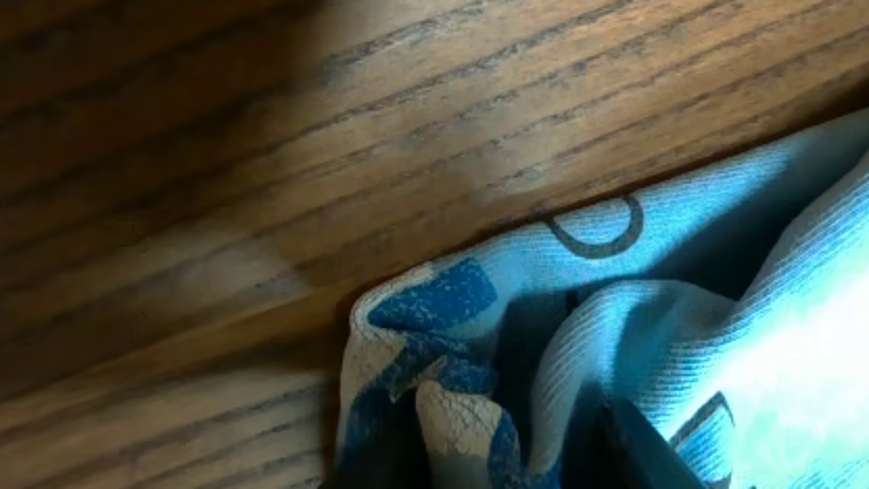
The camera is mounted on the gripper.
Operator: Which direction and how far sideways to align the fingertips with the cloth at pixel (857,304)?
Robot: Looks like 0.054 m right.
Operator: Estimate the camera's range to the cloth at pixel (857,304).
Robot: I'd say 0.106 m.
